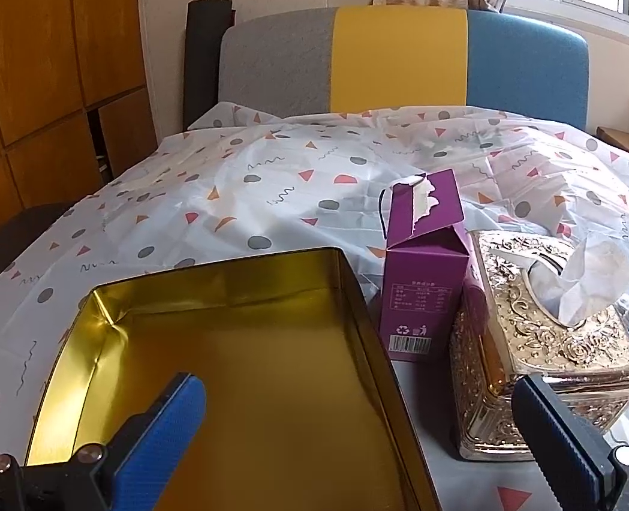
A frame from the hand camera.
What distance is the torn purple carton near (424, 279) from the camera at, in inches? Leave out the unit. -> 10
From this vantage point, how far off is the empty gold tin tray near (241, 387), in inches? Leave out the unit. -> 12
What is the distance between the camera and pixel (575, 387), in inches? Leave out the unit. -> 6
ok so pixel (72, 383) and pixel (578, 360), which one is further away from the camera in this shot -> pixel (72, 383)
What depth does the camera see pixel (316, 83) at, in inches? Leave out the unit. -> 39
How far away from the viewer does pixel (453, 334) sit, in inches? Leave out the unit. -> 11
Depth check: is pixel (454, 358) in front of pixel (463, 47) from the camera's point of view? -> yes
